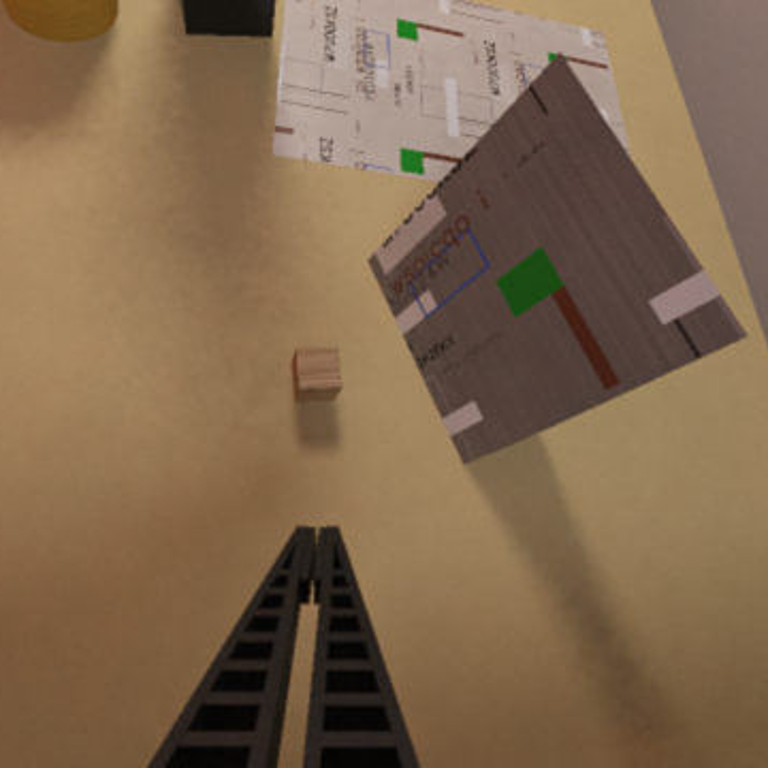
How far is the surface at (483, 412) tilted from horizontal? Around 68°.
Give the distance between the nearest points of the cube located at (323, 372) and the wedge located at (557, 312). Around 52 millimeters.
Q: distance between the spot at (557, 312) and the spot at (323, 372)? Around 124 millimeters.
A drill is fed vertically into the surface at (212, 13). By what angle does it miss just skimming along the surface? Around 0°.
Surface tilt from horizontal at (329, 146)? Around 0°.
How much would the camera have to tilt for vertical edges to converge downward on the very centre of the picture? Around 26°.
